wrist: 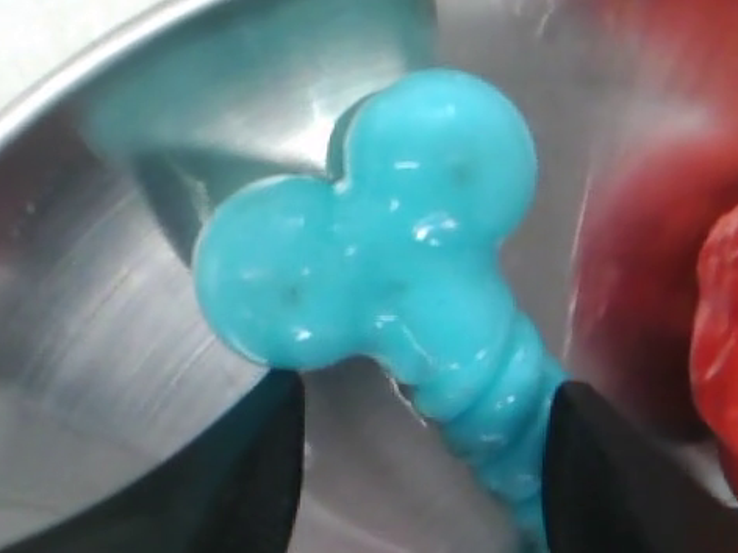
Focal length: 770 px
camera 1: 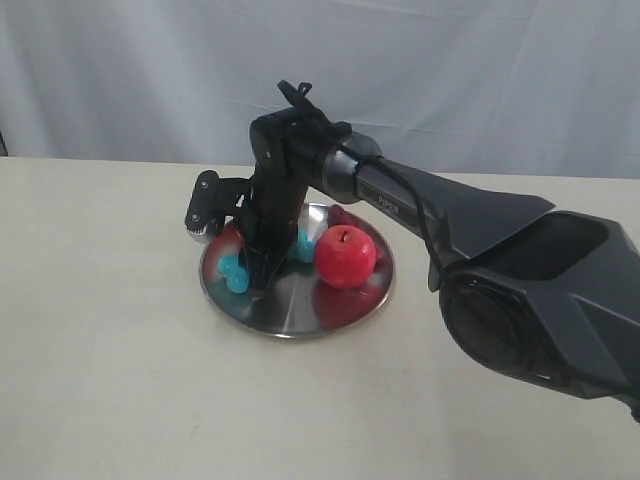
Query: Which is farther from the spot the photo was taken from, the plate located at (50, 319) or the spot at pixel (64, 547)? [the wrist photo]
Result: The plate located at (50, 319)
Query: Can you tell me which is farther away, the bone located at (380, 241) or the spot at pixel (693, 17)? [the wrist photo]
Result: The spot at pixel (693, 17)
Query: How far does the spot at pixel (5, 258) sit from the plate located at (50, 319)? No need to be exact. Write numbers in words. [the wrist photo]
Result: One centimetre
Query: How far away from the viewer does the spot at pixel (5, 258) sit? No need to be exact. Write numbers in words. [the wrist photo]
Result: Twelve centimetres
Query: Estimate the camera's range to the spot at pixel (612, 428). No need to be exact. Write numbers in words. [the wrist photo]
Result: Ten centimetres
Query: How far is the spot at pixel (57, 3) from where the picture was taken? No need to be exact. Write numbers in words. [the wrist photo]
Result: Twelve centimetres
